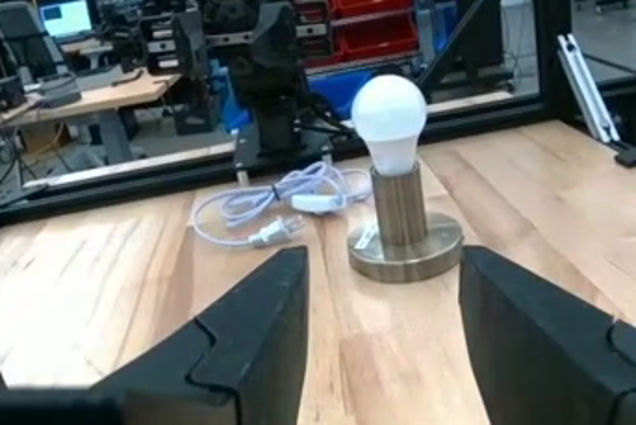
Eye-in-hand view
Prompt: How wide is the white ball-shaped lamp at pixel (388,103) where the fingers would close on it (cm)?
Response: Approx. 5.3 cm

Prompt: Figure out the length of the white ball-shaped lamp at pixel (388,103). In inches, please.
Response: Approx. 3.1 in

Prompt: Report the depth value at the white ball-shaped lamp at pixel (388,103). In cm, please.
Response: Approx. 45.6 cm

